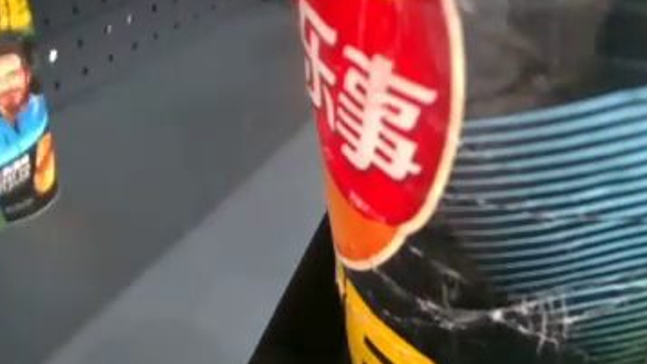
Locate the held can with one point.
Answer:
(568,207)

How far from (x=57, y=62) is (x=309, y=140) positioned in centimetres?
18.1

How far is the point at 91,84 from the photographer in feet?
1.562

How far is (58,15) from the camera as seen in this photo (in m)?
0.438

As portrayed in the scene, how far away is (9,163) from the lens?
357 mm

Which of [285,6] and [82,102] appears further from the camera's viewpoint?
[285,6]

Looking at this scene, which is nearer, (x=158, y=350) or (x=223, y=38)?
(x=158, y=350)

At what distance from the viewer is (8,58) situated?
33.3cm

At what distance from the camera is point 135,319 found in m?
0.333

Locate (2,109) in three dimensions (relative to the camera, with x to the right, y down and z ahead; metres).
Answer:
(-0.166, -0.037, 0.344)

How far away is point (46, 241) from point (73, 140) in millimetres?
93

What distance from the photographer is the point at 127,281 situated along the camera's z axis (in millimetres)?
351

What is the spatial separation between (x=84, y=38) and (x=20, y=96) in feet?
0.418

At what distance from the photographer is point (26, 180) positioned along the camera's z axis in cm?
36.8

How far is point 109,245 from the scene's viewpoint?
0.370 meters

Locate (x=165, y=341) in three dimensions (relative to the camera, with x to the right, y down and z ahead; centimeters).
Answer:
(-8.1, 8.4, 32.4)

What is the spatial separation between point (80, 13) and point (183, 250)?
196mm

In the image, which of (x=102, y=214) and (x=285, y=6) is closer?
(x=102, y=214)
